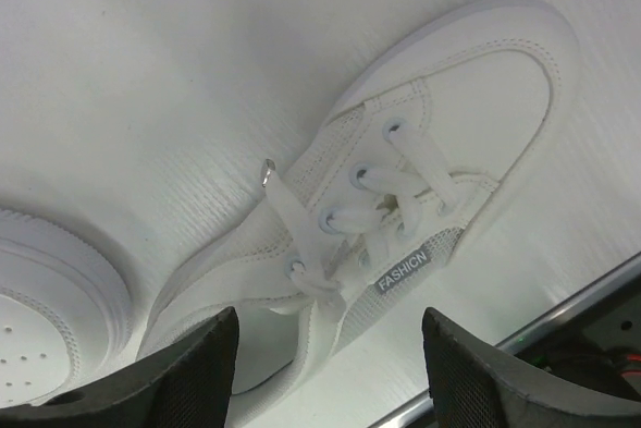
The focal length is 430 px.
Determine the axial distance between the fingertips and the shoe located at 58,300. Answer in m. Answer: ~0.031 m
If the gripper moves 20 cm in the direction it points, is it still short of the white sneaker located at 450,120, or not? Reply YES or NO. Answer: NO
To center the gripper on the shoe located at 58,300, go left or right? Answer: left
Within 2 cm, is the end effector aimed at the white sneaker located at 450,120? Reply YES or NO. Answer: NO
